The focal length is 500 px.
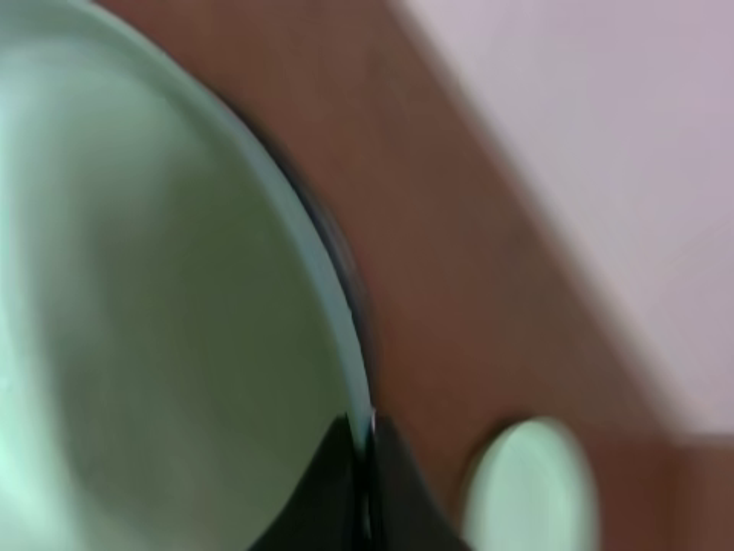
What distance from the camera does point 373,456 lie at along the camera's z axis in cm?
7.5

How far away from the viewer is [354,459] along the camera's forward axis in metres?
0.076

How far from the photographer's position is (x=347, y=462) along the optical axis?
0.074m

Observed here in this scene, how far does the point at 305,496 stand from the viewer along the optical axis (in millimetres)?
64

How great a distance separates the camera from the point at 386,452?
76 millimetres

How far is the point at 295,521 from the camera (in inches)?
2.29
